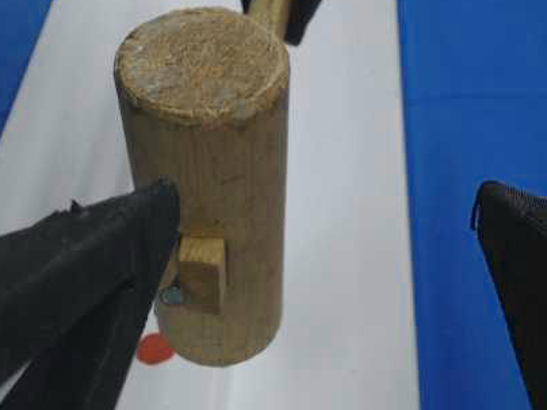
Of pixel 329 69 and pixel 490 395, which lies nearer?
pixel 490 395

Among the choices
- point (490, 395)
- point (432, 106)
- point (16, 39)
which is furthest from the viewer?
point (16, 39)

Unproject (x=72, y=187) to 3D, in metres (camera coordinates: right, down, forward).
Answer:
(-0.107, -0.009, 0.464)

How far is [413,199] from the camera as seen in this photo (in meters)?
0.44

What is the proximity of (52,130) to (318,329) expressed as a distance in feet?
0.66

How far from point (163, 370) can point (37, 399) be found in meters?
0.23

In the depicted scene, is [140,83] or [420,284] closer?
[140,83]

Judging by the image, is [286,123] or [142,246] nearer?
[142,246]

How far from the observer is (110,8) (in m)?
0.56

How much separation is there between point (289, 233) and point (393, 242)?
5.2 cm

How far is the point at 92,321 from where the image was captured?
142 mm

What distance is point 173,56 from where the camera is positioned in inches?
7.89

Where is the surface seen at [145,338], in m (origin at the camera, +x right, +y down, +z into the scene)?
(-0.054, 0.057, 0.374)

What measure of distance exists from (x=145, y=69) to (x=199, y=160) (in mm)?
24

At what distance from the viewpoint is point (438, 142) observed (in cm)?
46.6

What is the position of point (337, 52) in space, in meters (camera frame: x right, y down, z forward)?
(0.039, -0.093, 0.519)

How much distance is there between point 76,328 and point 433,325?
276 mm

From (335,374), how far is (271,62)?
213 mm

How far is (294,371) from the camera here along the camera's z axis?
1.254ft

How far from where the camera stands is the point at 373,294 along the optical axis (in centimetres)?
40.5

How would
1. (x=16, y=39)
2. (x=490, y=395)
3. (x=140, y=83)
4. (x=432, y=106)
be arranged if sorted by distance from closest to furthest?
(x=140, y=83) < (x=490, y=395) < (x=432, y=106) < (x=16, y=39)

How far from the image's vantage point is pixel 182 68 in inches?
7.78

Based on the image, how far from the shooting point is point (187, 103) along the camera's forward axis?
0.19 m
